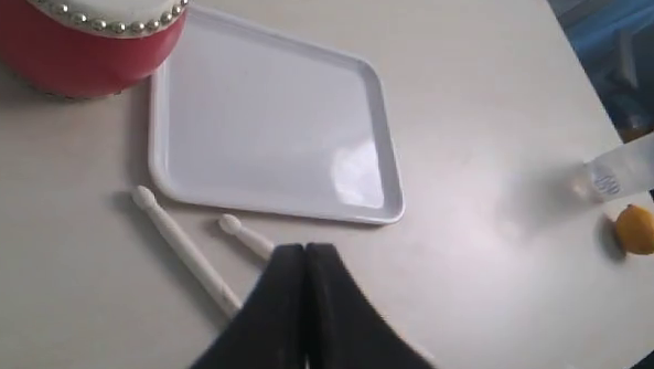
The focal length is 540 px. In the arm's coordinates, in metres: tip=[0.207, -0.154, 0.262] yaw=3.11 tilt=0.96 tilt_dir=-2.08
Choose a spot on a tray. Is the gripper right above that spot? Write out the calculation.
Tray: pixel (269, 119)
Going straight down, the gripper lands at: (43, 362)
Offset right in the image ≈ 0.153 m
Offset up in the image ≈ 0.214 m
Image right, in the arm's axes = (cos(yaw), sin(yaw)) = (cos(3.11), sin(3.11)) = (-1.000, 0.032)
Image up, in the arm's axes = (-sin(yaw), cos(yaw)) = (-0.032, -1.000)
Move = offset right · image right + offset up · image up = 0.153 · (-1.000, 0.032) + 0.214 · (-0.032, -1.000) = (-0.160, -0.209) m
Target = tip + move = (0.207, -0.154) + (-0.160, -0.209) = (0.047, -0.363) m
Distance to move = √((-0.160)² + (-0.209)²) = 0.263 m
Lined up (within 0.02 m)? 0.263 ≥ 0.02, so no
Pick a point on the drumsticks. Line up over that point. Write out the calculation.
Drumsticks: pixel (185, 246)
Going straight down, the gripper lands at: (43, 362)
Offset right in the image ≈ 0.081 m
Offset up in the image ≈ 0.082 m
Image right, in the arm's axes = (cos(yaw), sin(yaw)) = (cos(3.11), sin(3.11)) = (-1.000, 0.032)
Image up, in the arm's axes = (-sin(yaw), cos(yaw)) = (-0.032, -1.000)
Move = offset right · image right + offset up · image up = 0.081 · (-1.000, 0.032) + 0.082 · (-0.032, -1.000) = (-0.084, -0.079) m
Target = tip + move = (0.207, -0.154) + (-0.084, -0.079) = (0.123, -0.233) m
Distance to move = √((-0.084)² + (-0.079)²) = 0.115 m
Lined up before moving (within 0.02 m)? 0.115 ≥ 0.02, so no
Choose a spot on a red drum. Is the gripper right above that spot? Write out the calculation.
Red drum: pixel (53, 64)
Going straight down, the gripper lands at: (43, 362)
Offset right in the image ≈ -0.037 m
Offset up in the image ≈ 0.173 m
Image right, in the arm's axes = (cos(yaw), sin(yaw)) = (cos(3.11), sin(3.11)) = (-1.000, 0.032)
Image up, in the arm's axes = (-sin(yaw), cos(yaw)) = (-0.032, -1.000)
Move = offset right · image right + offset up · image up = -0.037 · (-1.000, 0.032) + 0.173 · (-0.032, -1.000) = (0.031, -0.174) m
Target = tip + move = (0.207, -0.154) + (0.031, -0.174) = (0.238, -0.328) m
Distance to move = √(0.031² + (-0.174)²) = 0.177 m
Lined up (within 0.02 m)? 0.177 ≥ 0.02, so no
